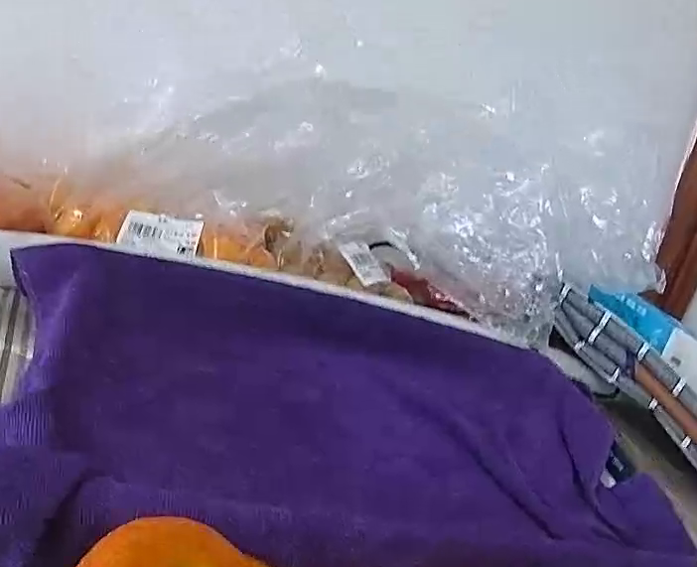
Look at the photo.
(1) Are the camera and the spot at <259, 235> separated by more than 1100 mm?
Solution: No.
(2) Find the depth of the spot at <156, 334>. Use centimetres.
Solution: 31.7 cm.
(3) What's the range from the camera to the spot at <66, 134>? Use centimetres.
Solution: 43.9 cm.
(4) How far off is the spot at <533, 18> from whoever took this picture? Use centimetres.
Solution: 57.4 cm.
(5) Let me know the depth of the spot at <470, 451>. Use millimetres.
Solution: 331 mm.
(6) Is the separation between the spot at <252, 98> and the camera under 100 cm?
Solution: Yes.
